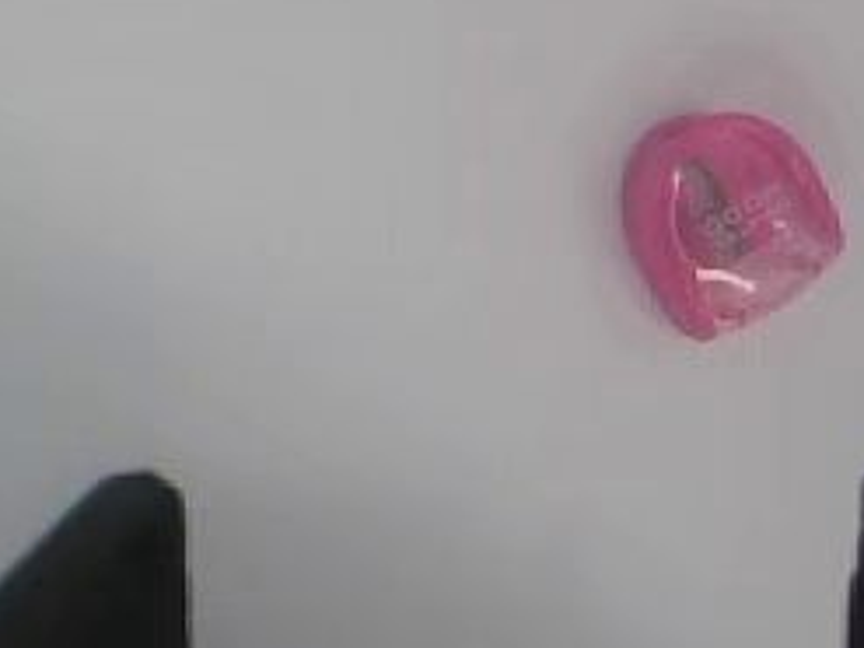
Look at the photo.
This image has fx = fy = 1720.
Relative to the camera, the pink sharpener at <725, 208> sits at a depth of 32 cm.
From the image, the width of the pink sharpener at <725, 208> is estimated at 4 cm.
